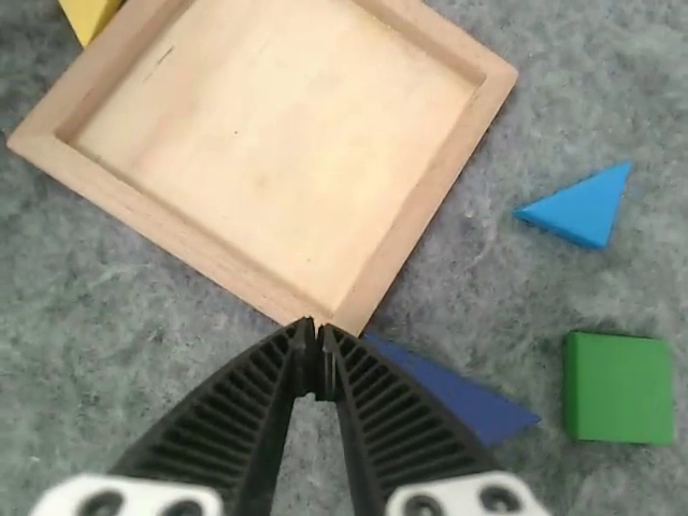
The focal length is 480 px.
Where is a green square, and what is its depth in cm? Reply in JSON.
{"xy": [617, 376], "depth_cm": 16.3}
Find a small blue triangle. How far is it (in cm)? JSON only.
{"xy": [578, 214], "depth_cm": 16.8}
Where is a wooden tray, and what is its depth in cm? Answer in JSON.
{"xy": [285, 142], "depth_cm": 16.5}
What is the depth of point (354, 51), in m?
0.172
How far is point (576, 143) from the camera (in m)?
0.181
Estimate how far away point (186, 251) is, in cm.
15.1
